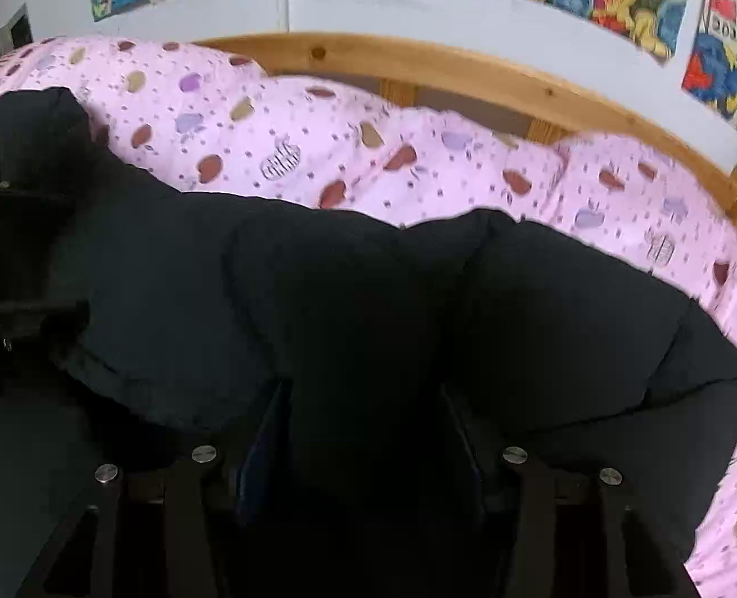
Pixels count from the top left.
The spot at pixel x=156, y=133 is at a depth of 17.9 centimetres.
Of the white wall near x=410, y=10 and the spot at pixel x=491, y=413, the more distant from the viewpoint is the white wall near x=410, y=10.
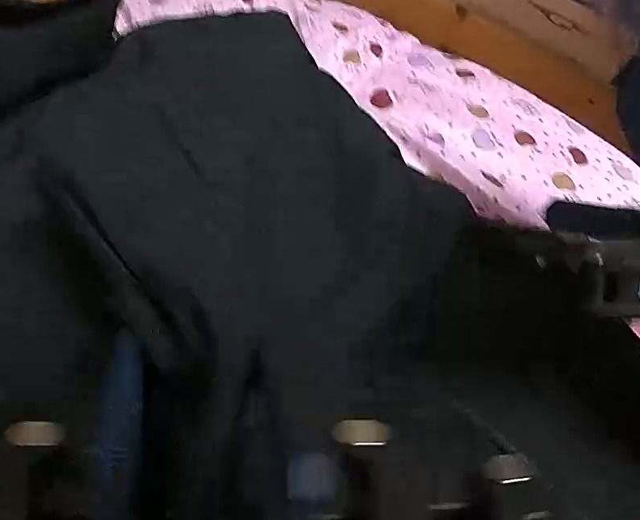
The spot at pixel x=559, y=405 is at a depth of 20.6 centimetres.
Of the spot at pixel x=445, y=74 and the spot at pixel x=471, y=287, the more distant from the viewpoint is the spot at pixel x=445, y=74.
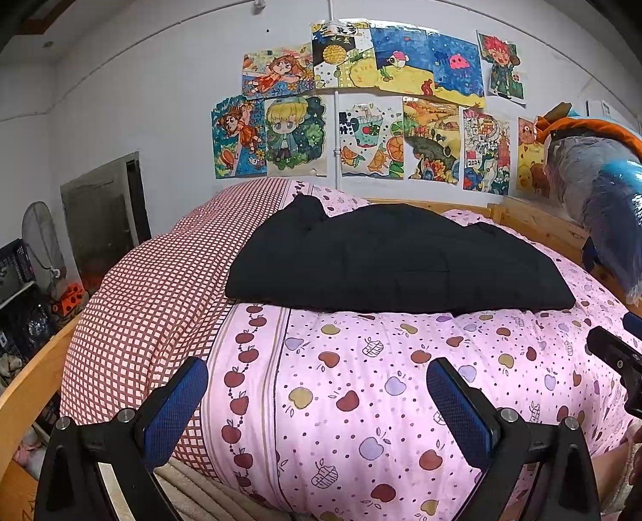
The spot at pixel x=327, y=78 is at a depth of 89.1 centimetres.
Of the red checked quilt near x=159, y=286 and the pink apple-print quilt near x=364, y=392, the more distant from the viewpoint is the red checked quilt.
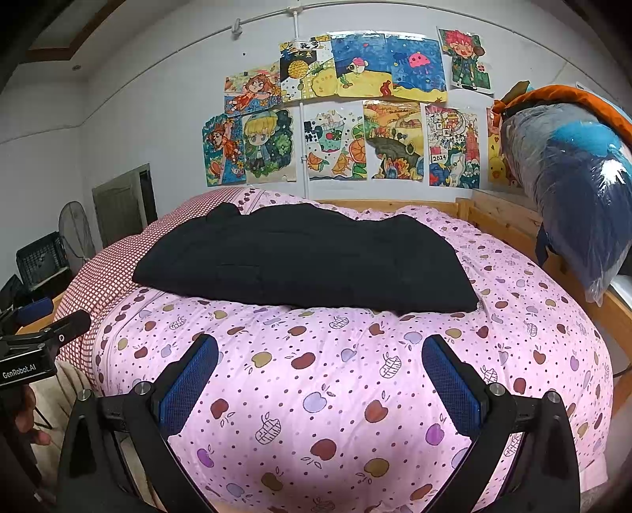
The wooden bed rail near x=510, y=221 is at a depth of 58.5 centimetres.
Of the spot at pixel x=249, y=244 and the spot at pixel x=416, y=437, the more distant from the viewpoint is the spot at pixel x=249, y=244.
